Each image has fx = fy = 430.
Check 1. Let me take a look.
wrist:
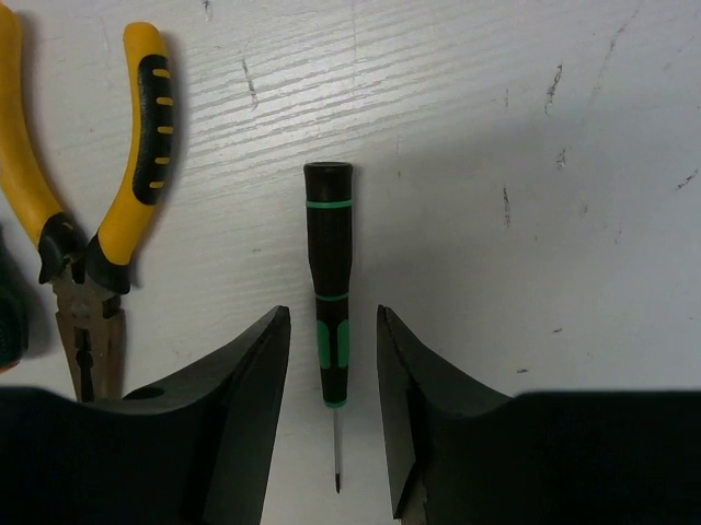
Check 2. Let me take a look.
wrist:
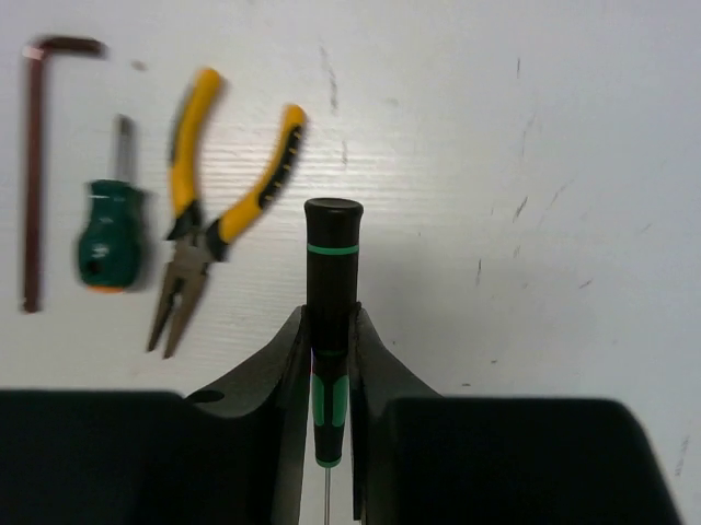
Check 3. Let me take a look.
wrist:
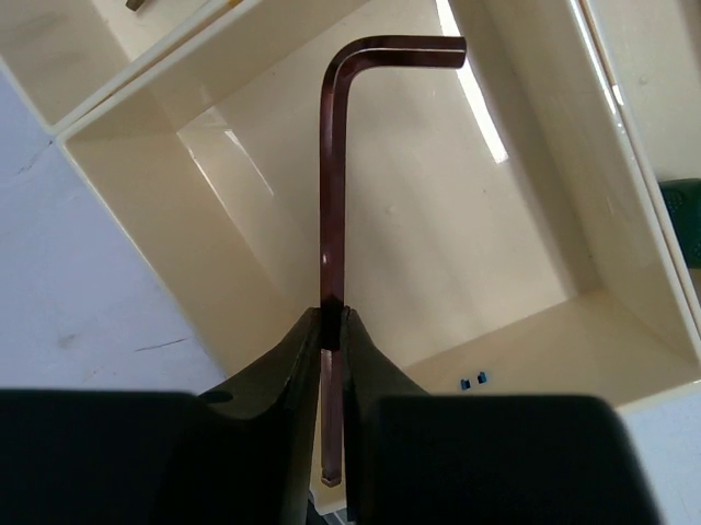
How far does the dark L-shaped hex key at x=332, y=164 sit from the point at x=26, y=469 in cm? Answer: 10.6 cm
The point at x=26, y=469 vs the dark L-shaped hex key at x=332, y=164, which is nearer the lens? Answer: The point at x=26, y=469
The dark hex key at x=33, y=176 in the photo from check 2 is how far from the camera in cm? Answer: 24.7 cm
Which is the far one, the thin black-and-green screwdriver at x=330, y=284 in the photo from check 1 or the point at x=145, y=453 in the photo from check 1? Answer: The thin black-and-green screwdriver at x=330, y=284 in the photo from check 1
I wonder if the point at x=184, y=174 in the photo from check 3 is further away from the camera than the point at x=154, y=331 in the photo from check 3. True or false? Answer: False
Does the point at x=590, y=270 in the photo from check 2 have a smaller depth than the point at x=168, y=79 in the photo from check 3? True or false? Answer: False
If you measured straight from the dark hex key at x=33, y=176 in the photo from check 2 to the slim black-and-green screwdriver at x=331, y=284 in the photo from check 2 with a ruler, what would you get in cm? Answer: 22.2 cm
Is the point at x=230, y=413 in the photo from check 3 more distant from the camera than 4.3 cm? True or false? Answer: True
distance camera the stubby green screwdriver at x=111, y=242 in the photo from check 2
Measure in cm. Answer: 22.4 cm
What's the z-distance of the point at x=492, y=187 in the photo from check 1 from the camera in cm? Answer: 15.8 cm
